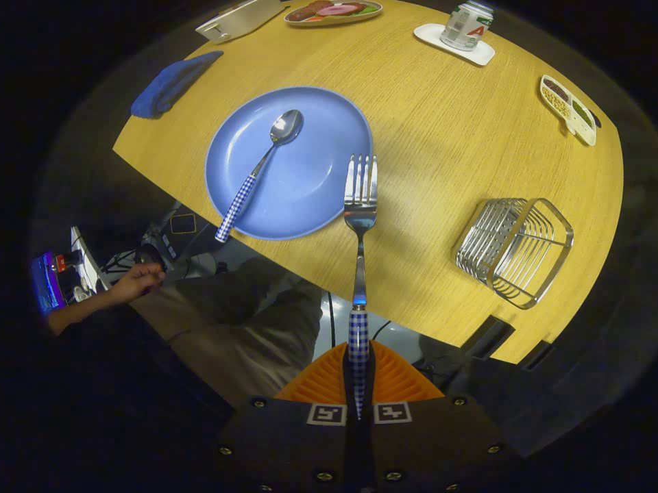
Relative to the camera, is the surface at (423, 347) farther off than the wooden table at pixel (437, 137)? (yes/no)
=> Yes
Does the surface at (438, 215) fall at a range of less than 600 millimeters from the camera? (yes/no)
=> Yes
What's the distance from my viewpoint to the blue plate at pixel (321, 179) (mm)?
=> 243 millimeters
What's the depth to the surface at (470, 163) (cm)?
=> 21.9 centimeters
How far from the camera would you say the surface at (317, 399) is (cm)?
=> 7.6 centimeters
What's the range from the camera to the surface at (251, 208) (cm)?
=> 25.4 centimeters
